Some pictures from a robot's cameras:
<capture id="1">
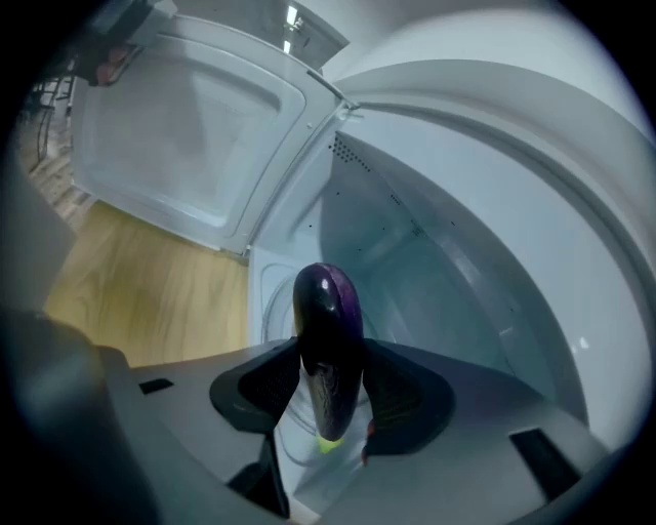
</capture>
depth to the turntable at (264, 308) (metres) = 0.165
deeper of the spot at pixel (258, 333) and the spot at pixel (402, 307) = spot at pixel (402, 307)
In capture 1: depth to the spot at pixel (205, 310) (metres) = 0.159
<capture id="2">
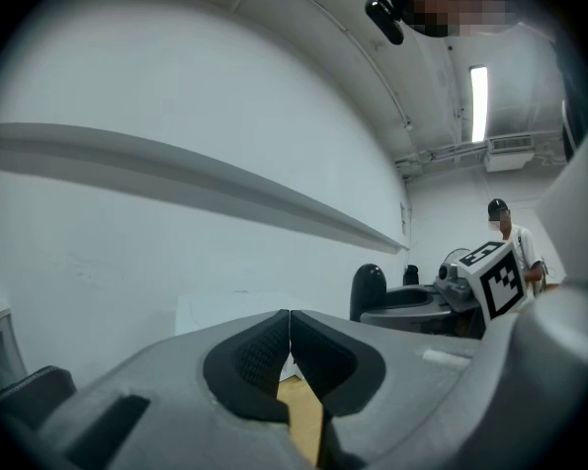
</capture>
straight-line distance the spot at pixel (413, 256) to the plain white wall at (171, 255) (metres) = 3.840
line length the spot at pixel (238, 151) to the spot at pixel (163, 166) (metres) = 0.314
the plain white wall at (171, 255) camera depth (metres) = 0.461
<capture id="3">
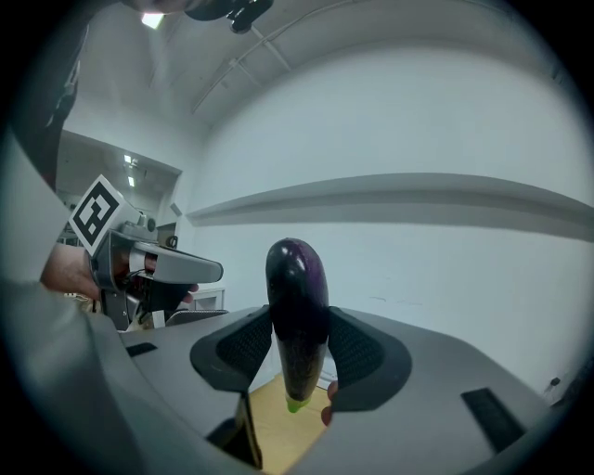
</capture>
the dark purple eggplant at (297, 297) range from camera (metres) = 0.095
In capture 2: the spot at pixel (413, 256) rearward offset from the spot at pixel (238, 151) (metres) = 2.237
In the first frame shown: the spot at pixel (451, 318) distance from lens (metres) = 0.237
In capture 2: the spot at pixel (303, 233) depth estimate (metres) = 0.916
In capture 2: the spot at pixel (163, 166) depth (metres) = 0.446
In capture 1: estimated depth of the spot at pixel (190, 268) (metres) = 0.168
